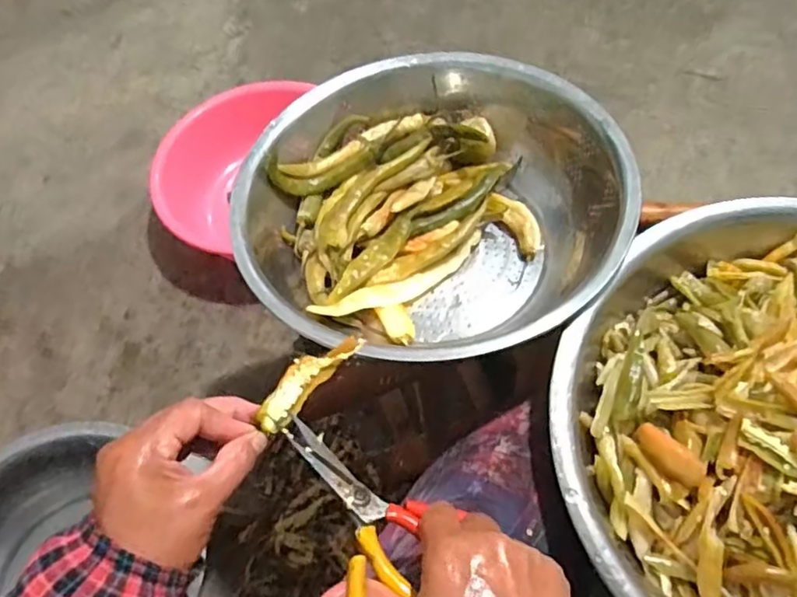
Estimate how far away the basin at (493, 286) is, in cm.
56.7
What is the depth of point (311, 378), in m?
0.41
